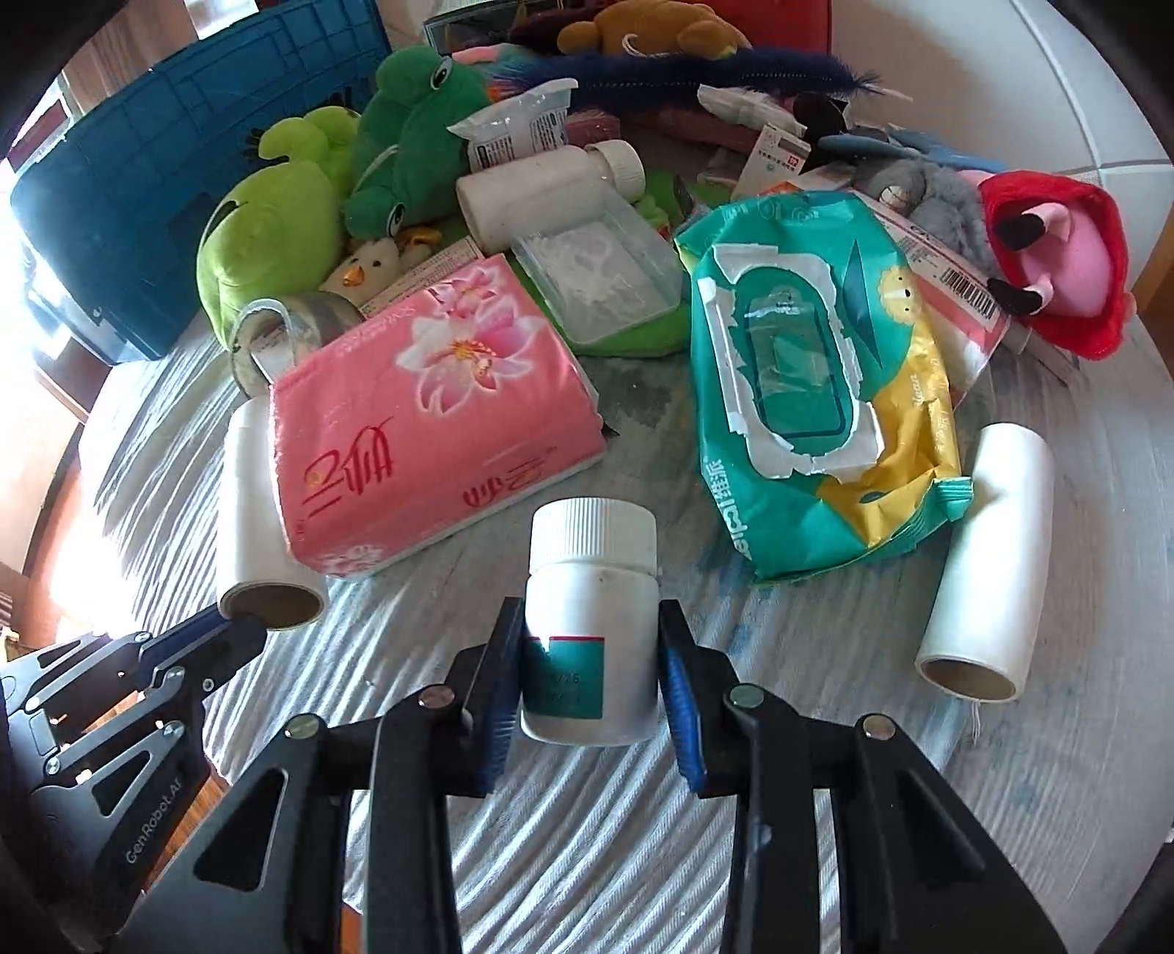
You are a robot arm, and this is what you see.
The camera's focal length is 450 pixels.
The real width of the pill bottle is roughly 3.1 centimetres.
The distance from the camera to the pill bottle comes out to 9.7 centimetres.
